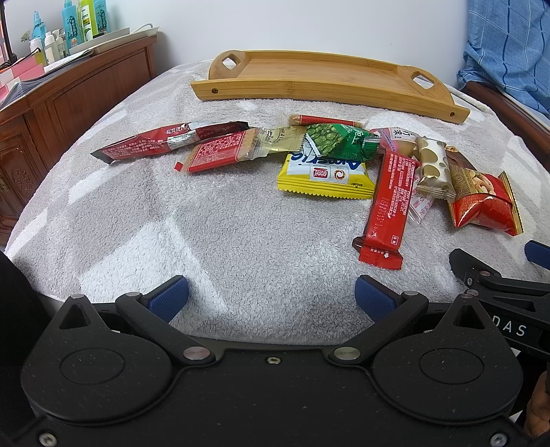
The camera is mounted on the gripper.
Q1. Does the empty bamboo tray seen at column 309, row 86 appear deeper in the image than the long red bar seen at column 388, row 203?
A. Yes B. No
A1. A

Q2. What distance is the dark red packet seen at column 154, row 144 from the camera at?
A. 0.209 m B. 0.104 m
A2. A

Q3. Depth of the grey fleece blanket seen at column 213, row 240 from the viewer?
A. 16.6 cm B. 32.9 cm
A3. A

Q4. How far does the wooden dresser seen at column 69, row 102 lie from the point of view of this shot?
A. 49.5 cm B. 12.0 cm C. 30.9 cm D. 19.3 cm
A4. C

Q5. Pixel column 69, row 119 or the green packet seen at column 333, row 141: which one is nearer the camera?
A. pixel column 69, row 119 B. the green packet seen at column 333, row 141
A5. B

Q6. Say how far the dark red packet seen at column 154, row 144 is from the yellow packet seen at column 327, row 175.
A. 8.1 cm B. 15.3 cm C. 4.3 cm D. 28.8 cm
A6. B

